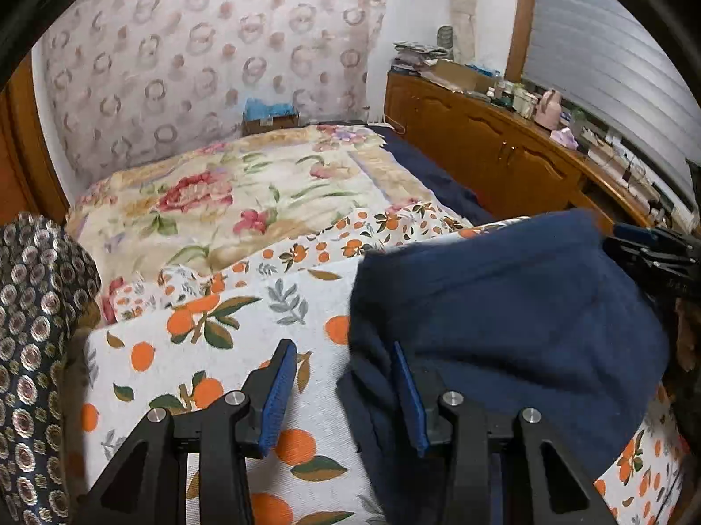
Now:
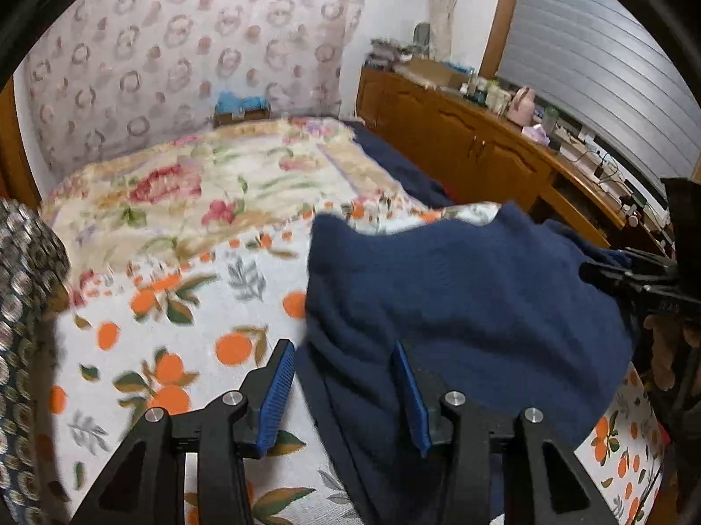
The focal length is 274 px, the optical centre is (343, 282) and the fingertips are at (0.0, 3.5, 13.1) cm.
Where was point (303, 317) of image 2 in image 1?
[346, 343]
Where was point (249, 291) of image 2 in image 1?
[290, 314]
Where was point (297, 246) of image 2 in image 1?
[337, 266]
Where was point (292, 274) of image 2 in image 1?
[334, 296]
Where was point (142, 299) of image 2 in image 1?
[178, 319]
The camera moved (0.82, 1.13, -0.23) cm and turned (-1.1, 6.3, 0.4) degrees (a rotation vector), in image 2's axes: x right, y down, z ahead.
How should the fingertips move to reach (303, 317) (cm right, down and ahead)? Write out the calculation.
Same point in image 1: (346, 343)
Lens distortion: small
Without the rotation = (346, 343) rotated by (1.1, -6.3, -0.4) degrees = (316, 338)
Disparity in y = 338 - 317 = 21 px
Pixels from centre = 338 - 282 = 56 px
Depth = (focal length * move down - pixels from centre * move ahead) / disparity = (274 * 1.13 - 56 * (-0.23)) / 21 = (309.62 - (-12.88)) / 21 = 322.5 / 21 = 15.4 cm
Right of the camera = (x - centre x) * depth / focal length = (303 - 343) * 15.4 / 274 = -2.2 cm
Down from the camera = (y - centre y) * depth / focal length = (317 - 282) * 15.4 / 274 = 2.0 cm
From the fingertips = (right, down, depth) - fingertips = (-2.2, 2.0, 15.4) - (0.0, 3.5, 13.1) = (-2.2, -1.5, 2.3) cm
Between the fingers? no
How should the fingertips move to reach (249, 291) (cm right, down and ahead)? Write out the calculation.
Same point in image 1: (290, 314)
Lens distortion: small
Without the rotation = (290, 314) rotated by (1.1, -6.3, -0.4) degrees = (258, 310)
Disparity in y = 310 - 291 = 19 px
Pixels from centre = 310 - 282 = 28 px
Depth = (focal length * move down - pixels from centre * move ahead) / disparity = (274 * 1.13 - 28 * (-0.23)) / 19 = (309.62 - (-6.44)) / 19 = 316.06 / 19 = 16.6 cm
Right of the camera: about -6.0 cm
Down from the camera: about 0.6 cm
From the fingertips = (right, down, depth) - fingertips = (-6.0, 0.6, 16.6) - (0.0, 3.5, 13.1) = (-6.0, -2.9, 3.5) cm
Between the fingers? no
